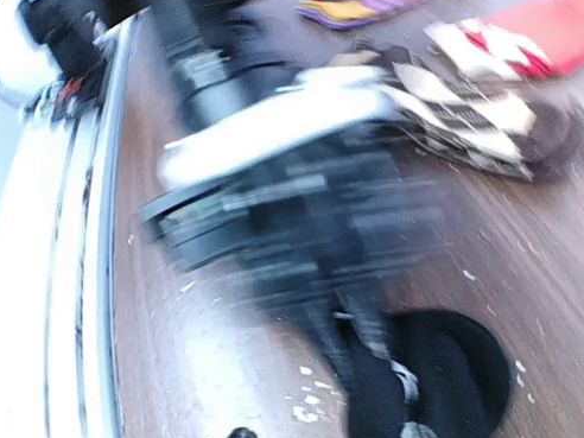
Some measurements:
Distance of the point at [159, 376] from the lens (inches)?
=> 7.7 in
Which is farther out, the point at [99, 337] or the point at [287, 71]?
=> The point at [99, 337]
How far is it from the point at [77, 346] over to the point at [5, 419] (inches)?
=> 3.0 in
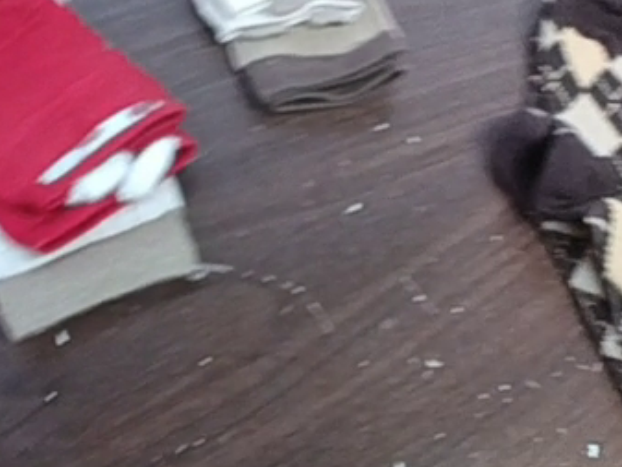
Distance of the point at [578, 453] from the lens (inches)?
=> 7.9 in
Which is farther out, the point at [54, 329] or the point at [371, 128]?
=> The point at [371, 128]
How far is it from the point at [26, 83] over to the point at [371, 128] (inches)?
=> 6.0 in
